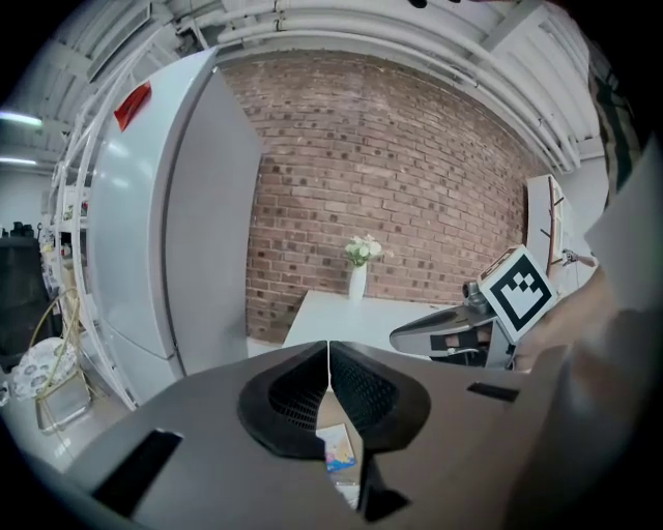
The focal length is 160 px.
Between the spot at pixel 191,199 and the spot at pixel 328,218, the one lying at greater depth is the spot at pixel 328,218.
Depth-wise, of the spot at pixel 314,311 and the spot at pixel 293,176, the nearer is the spot at pixel 314,311.
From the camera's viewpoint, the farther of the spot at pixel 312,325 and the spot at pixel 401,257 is the spot at pixel 401,257.
